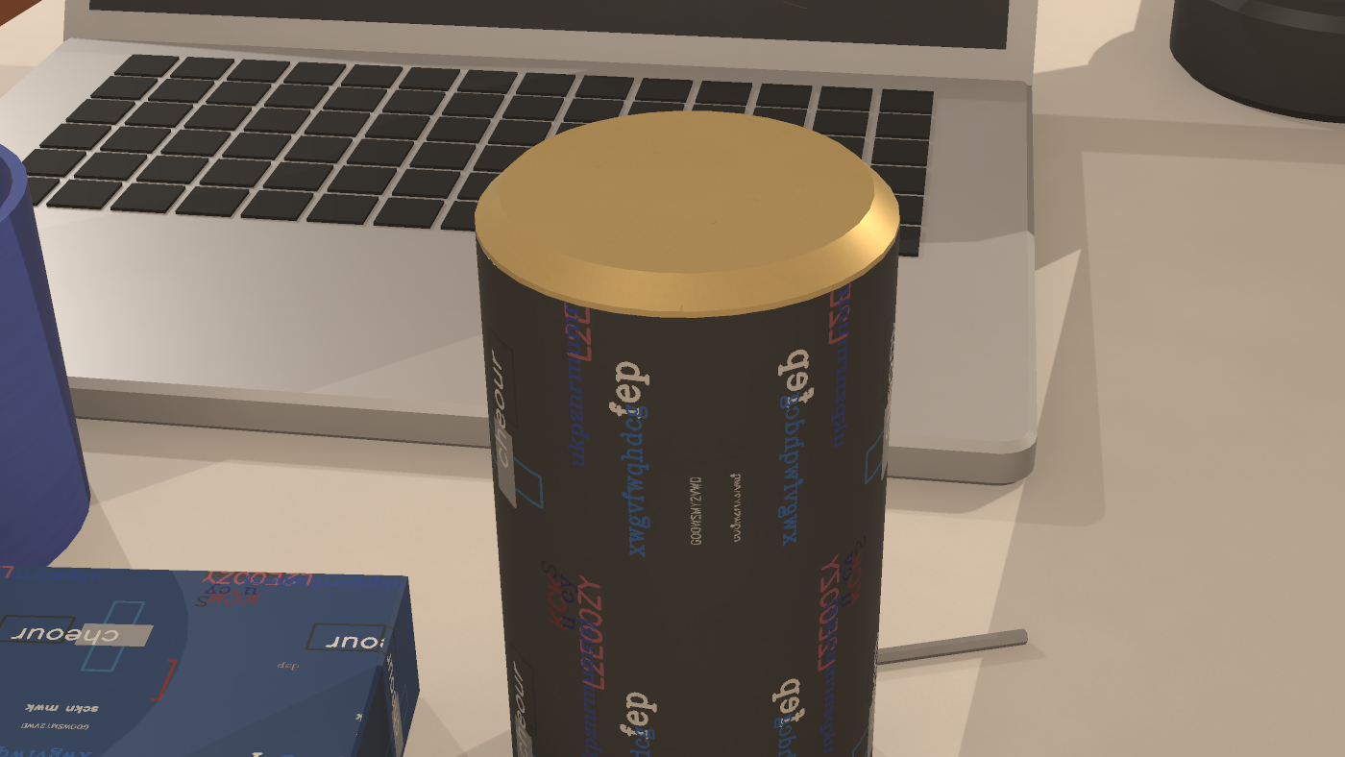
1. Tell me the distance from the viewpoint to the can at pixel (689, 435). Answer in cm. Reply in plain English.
The range from the camera to the can at pixel (689, 435) is 28.7 cm.
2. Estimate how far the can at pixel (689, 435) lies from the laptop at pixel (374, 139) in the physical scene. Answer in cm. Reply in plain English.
Measured point to point, the laptop at pixel (374, 139) and the can at pixel (689, 435) are 32.2 cm apart.
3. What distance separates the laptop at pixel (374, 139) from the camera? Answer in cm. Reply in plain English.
The estimated depth of the laptop at pixel (374, 139) from the camera is 58.5 cm.
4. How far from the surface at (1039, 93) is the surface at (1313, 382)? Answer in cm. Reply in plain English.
The vector from the surface at (1313, 382) to the surface at (1039, 93) has a length of 18.8 cm.
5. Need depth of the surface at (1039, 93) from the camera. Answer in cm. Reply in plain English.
The surface at (1039, 93) sits 64.2 cm from the camera.
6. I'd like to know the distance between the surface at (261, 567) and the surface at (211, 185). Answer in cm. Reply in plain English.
The direct distance between the surface at (261, 567) and the surface at (211, 185) works out to 17.3 cm.
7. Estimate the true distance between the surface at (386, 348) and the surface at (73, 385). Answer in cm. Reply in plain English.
A string stretched from the surface at (386, 348) to the surface at (73, 385) would measure 7.5 cm.
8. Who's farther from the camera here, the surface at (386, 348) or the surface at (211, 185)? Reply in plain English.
Of the surface at (386, 348) and the surface at (211, 185), the camera is farther from the surface at (211, 185).
